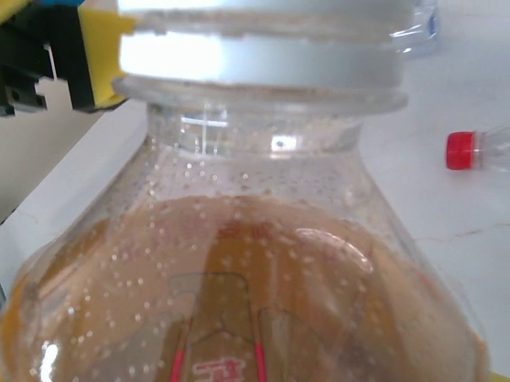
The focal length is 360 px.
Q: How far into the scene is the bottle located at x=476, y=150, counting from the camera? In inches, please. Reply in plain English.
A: Looking through the camera, the bottle located at x=476, y=150 is about 11.0in away.
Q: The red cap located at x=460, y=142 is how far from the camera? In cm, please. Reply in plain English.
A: Looking through the camera, the red cap located at x=460, y=142 is about 28.6cm away.
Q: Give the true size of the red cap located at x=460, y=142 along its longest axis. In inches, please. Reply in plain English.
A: The object referred to as the red cap located at x=460, y=142 is roughly 1.2in long.
